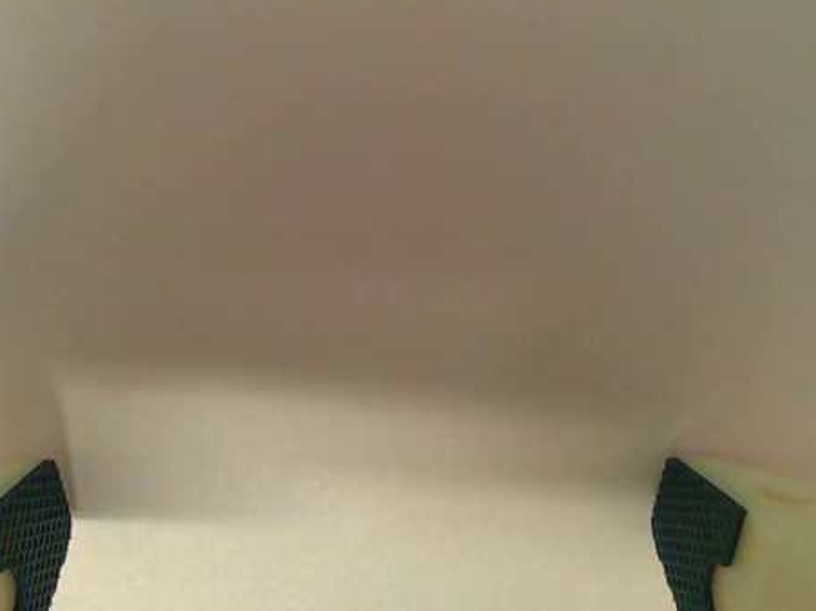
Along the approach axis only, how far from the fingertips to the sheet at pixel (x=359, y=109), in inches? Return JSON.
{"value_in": 0.4}
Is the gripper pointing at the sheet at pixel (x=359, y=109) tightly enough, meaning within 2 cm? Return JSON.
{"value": false}
